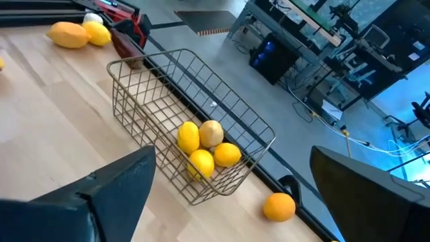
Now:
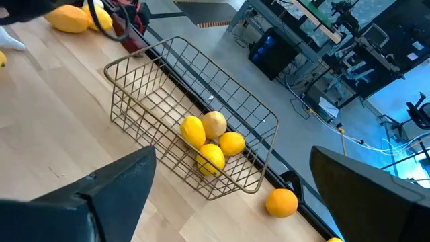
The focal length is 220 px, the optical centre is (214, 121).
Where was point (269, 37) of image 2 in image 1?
[268, 43]
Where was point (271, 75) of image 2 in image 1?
[272, 80]
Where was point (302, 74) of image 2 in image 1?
[303, 77]
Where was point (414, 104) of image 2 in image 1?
[419, 104]
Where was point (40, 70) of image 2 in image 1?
[43, 85]
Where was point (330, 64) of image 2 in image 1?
[332, 67]
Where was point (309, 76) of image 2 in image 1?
[311, 79]
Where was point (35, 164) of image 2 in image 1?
[38, 175]
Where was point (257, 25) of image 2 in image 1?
[257, 31]
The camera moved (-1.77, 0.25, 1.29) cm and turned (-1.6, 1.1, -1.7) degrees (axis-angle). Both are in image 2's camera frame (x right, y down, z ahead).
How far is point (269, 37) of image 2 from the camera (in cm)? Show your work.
In image 1: (268, 43)
Lens distortion: small
Corrected for the turn = (268, 43) rotated by (1.6, -1.1, 1.7) degrees = (266, 38)
Disparity in x = 266 - 269 = -3 px, too small to triangulate
Estimated depth ≈ 290.0 cm
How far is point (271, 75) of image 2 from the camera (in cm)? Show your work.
In image 1: (272, 80)
Lens distortion: small
Corrected for the turn = (272, 80) rotated by (1.6, -1.1, 1.7) degrees = (269, 76)
Disparity in x = 269 - 271 = -2 px, too small to triangulate
Estimated depth ≈ 310.4 cm
